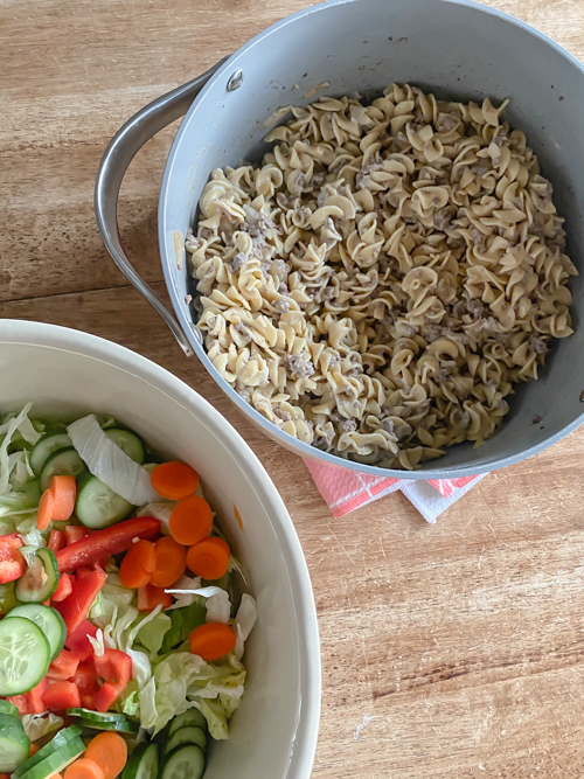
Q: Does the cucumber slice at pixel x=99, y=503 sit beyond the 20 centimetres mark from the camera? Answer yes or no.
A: Yes.
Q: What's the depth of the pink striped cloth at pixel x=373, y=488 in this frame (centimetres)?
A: 63.5 centimetres.
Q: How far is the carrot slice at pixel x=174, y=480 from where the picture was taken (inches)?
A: 22.4 inches.
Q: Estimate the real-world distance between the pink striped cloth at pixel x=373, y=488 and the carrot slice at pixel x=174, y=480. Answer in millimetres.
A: 140 millimetres.
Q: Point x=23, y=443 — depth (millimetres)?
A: 584 millimetres.
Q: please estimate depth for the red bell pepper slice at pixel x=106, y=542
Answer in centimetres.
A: 56.8 centimetres.
